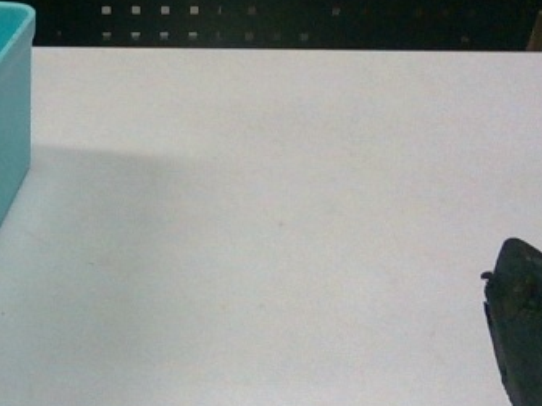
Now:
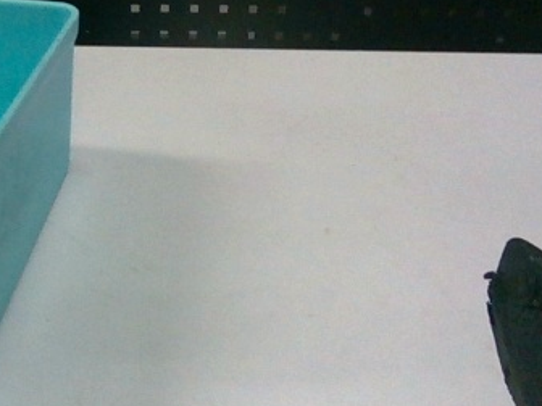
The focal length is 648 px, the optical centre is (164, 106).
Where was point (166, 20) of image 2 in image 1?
[138, 21]
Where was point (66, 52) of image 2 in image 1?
[23, 52]
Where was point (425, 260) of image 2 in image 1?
[376, 251]
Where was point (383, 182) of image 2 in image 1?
[339, 177]
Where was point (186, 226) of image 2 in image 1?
[145, 222]
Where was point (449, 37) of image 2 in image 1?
[416, 37]
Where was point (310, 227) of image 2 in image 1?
[266, 222]
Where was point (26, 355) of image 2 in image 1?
out of view
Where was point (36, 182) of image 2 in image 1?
out of view
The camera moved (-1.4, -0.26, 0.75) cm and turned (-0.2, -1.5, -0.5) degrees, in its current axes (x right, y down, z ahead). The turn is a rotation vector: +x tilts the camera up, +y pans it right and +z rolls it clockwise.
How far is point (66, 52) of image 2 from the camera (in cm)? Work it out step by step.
Same point in image 1: (23, 52)
Lens distortion: small
Corrected for the turn = (23, 52) rotated by (0.2, 1.5, 0.5) degrees = (41, 49)
Shift in x = 41 - 66 = -25 px
Pixels from centre = 41 - 164 = -123 px
Depth = (focal length · move right - pixels from centre · move ahead) / shift = (648 · (-1.4) - (-123) · 0.75) / (-25) = (-907.2 - (-92.25)) / (-25) = -814.95 / (-25) = 32.6 cm
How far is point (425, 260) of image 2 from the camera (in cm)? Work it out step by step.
Same point in image 1: (376, 251)
Lens distortion: small
Corrected for the turn = (376, 251) rotated by (0.2, 1.5, 0.5) degrees = (393, 252)
Shift in x = 393 - 425 = -32 px
Pixels from centre = 393 - 164 = 229 px
Depth = (focal length · move right - pixels from centre · move ahead) / shift = (648 · (-1.4) - 229 · 0.75) / (-32) = (-907.2 - 171.75) / (-32) = -1078.95 / (-32) = 33.7 cm
